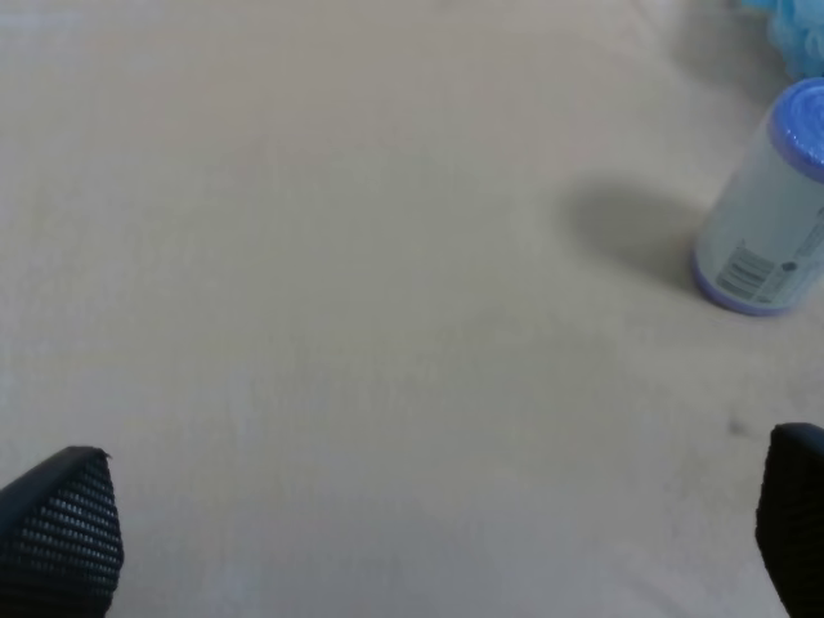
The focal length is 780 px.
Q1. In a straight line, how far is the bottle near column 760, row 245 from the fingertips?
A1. 12.6 inches.

